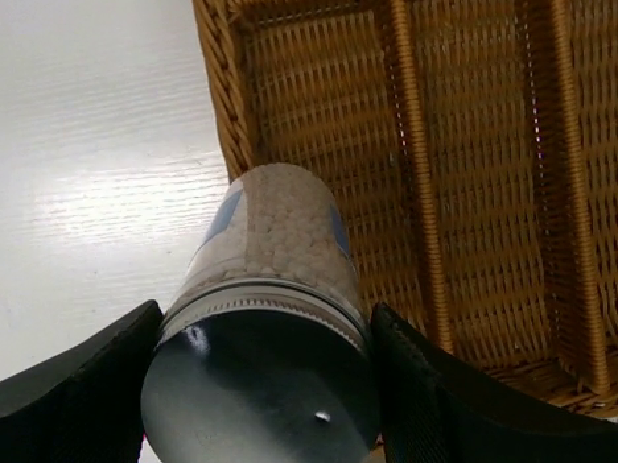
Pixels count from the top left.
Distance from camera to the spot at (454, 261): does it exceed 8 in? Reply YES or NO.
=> YES
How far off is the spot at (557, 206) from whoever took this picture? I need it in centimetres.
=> 32.2 cm
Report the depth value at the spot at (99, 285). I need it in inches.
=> 14.0 in
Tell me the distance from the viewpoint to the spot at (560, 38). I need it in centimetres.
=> 28.4 cm
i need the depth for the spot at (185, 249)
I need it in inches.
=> 13.9 in
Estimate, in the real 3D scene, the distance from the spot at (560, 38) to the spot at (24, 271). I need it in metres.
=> 0.364 m
